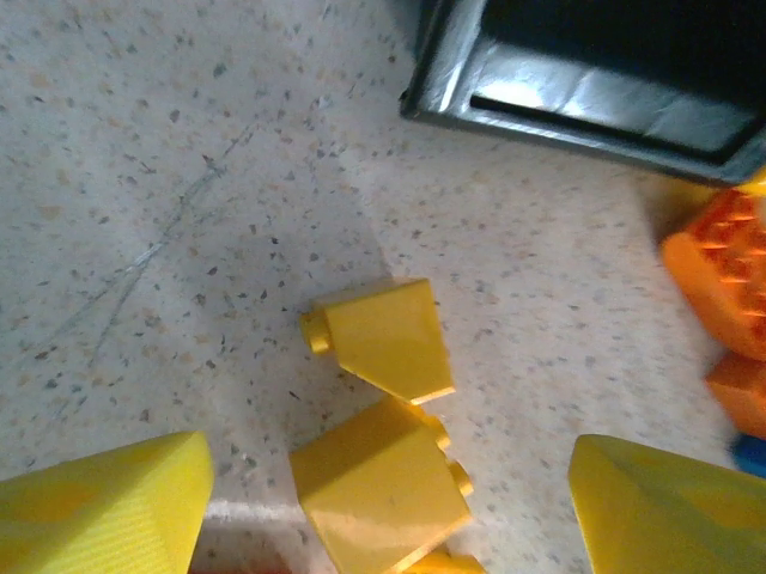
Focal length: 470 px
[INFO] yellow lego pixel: [381, 483]
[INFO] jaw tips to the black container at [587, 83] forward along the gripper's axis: 7 centimetres
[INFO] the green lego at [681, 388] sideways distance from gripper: not in view
